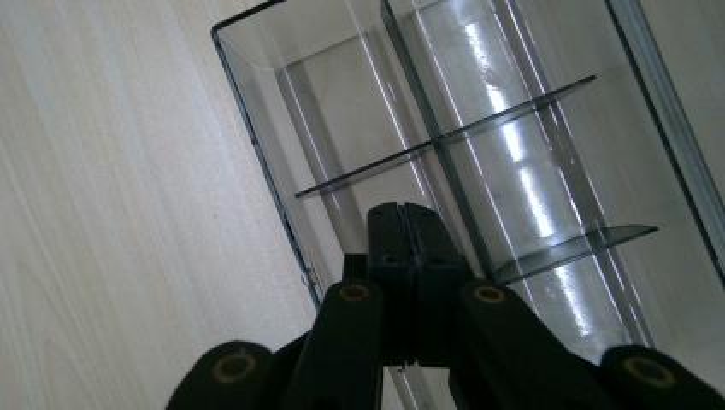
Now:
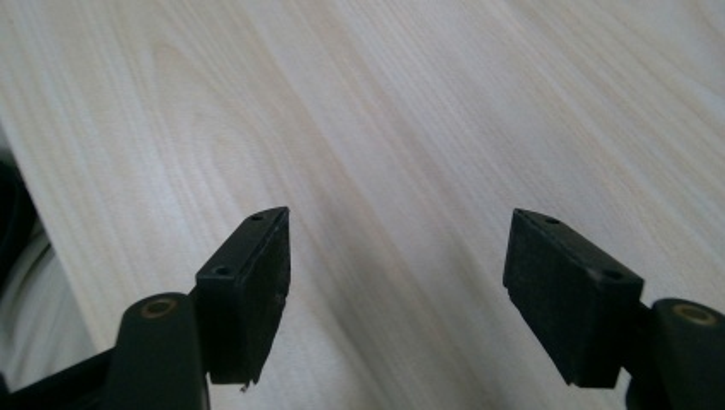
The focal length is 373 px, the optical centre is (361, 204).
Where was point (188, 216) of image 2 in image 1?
out of view
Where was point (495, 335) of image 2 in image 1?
out of view
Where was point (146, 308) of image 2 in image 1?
on the gripper
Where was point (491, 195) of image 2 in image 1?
out of view
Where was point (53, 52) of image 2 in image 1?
out of view
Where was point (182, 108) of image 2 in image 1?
out of view
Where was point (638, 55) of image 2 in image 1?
out of view
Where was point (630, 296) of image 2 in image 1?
on the gripper
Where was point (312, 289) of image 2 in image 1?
out of view
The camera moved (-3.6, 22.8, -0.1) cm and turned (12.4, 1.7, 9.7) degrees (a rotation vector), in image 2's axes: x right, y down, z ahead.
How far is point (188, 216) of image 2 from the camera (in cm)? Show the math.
Match in image 1: out of view, so can't triangulate
Depth by eye ~ 13.5 cm
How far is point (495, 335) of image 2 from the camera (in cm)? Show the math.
Match in image 1: out of view, so can't triangulate
Depth by eye ~ 12.1 cm
